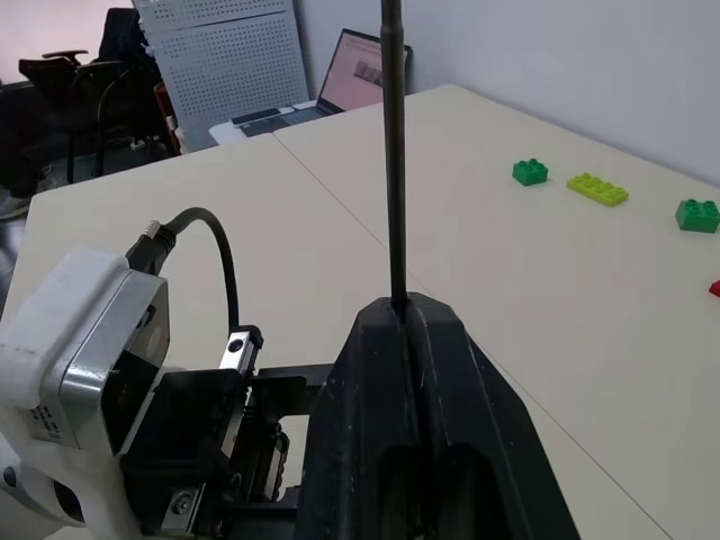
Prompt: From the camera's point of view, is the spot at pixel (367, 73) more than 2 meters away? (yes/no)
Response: No.

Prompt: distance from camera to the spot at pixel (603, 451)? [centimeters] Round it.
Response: 29 centimeters.

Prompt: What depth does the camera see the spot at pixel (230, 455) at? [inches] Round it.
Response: 6 inches.

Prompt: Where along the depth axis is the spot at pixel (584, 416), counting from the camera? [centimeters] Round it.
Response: 31 centimeters.

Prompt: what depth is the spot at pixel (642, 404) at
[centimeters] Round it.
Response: 32 centimeters.

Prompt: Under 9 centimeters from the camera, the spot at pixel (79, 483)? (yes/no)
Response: No.

